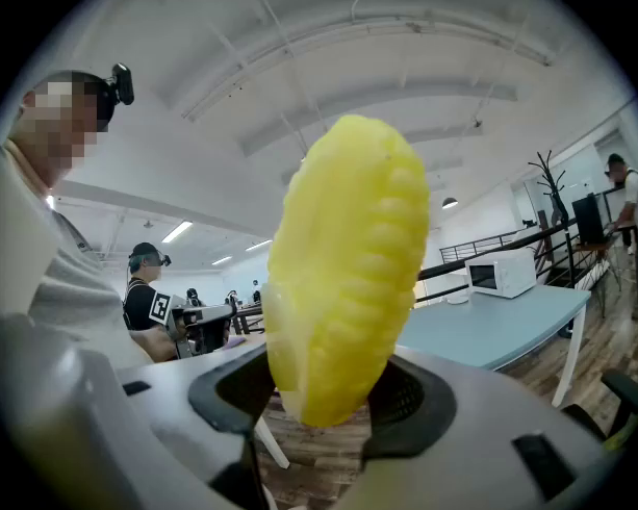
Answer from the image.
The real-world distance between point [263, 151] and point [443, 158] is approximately 4.96 metres.
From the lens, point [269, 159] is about 2.84 metres away.
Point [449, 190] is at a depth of 5.08 metres.
